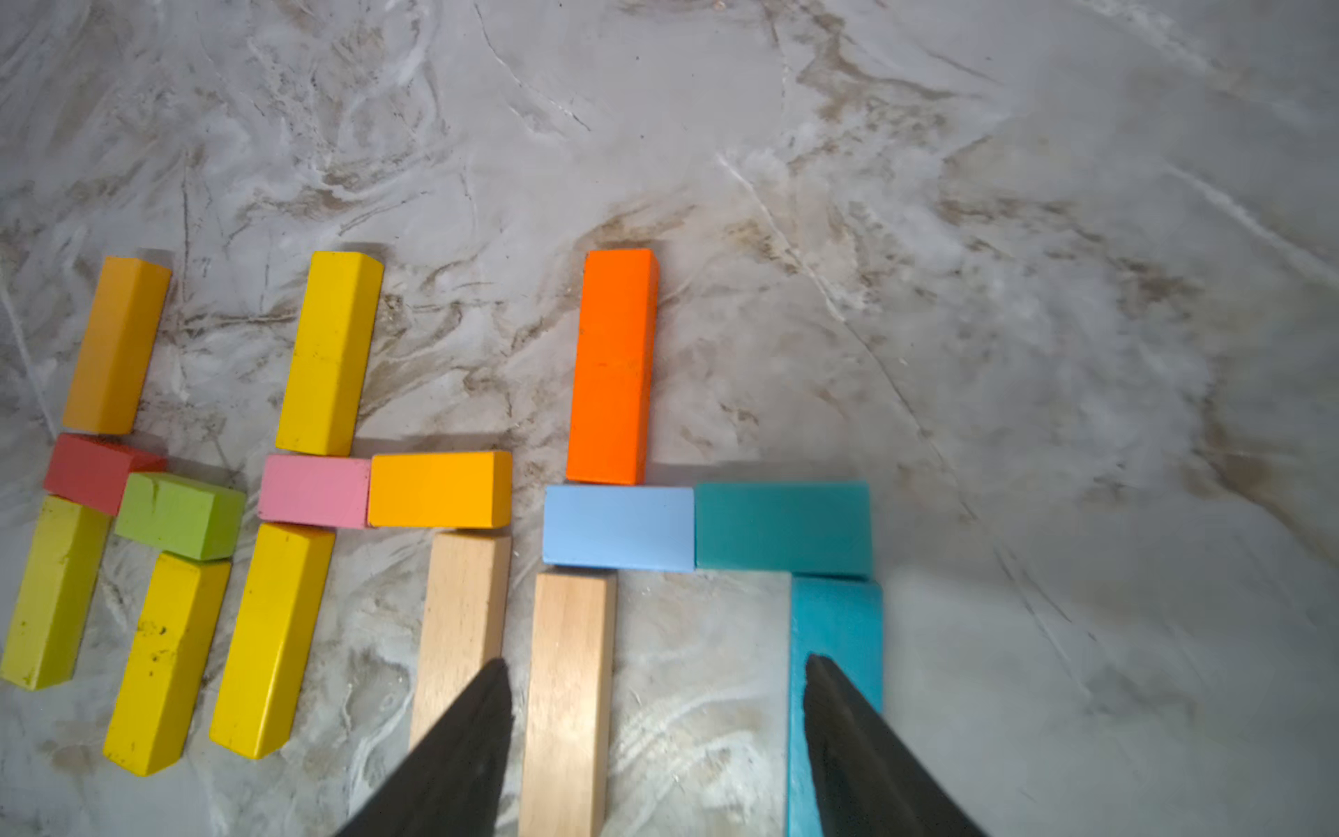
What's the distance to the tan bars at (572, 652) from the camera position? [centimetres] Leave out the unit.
17.5

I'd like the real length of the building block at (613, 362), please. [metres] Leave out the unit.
0.088

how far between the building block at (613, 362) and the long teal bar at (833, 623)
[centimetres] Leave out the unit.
11.8

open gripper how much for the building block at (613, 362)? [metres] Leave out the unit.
0.031

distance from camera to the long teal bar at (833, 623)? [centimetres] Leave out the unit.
15.7

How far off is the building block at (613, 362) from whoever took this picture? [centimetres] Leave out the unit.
18.5

